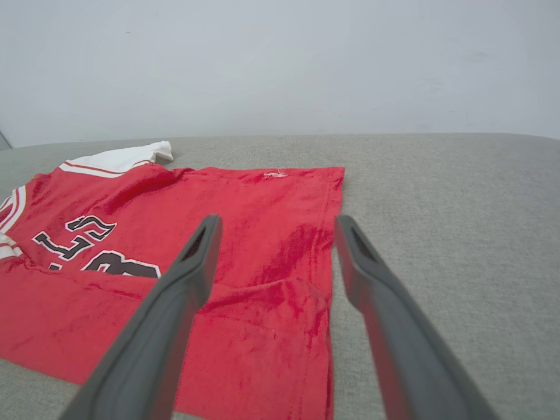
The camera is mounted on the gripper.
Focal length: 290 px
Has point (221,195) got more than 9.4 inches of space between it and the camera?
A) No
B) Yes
B)
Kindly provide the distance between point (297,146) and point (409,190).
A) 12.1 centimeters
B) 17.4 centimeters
B)
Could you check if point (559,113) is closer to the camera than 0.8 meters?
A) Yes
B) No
A)
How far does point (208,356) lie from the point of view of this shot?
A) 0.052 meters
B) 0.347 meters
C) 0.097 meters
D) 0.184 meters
D)
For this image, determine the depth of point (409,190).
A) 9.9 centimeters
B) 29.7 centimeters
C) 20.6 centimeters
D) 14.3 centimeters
B)
